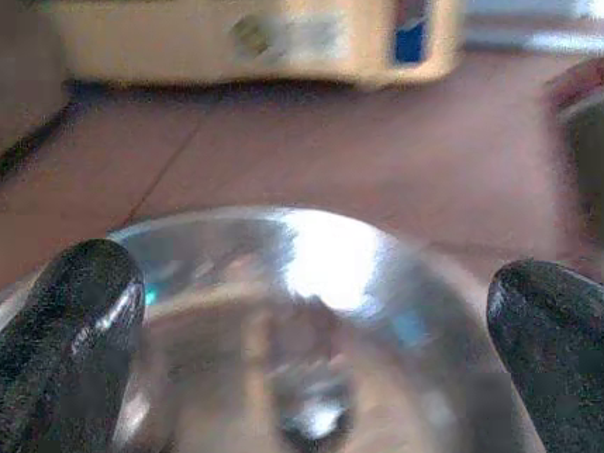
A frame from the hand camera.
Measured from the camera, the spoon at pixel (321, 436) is 6.5 inches away.
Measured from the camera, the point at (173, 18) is 11.4 inches away.
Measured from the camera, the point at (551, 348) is 3.2 inches away.
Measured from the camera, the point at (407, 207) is 9.7 inches away.
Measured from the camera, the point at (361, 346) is 7.3 inches away.
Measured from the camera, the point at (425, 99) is 12.4 inches away.
